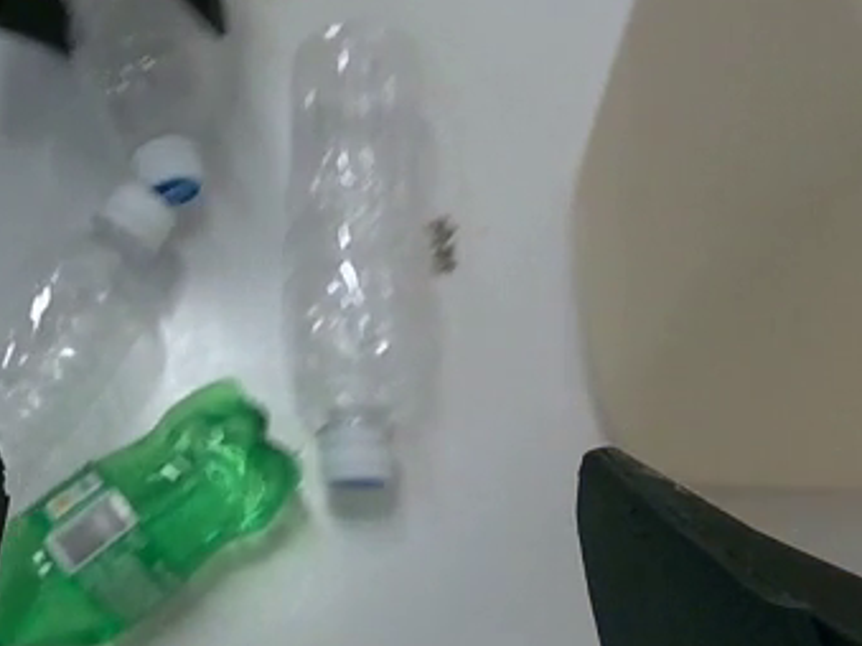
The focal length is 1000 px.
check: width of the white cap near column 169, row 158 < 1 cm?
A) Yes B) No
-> B
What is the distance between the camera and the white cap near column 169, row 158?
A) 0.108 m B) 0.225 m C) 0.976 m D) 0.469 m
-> D
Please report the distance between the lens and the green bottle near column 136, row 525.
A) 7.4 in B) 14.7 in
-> B
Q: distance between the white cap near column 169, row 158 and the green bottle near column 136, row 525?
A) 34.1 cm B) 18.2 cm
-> B
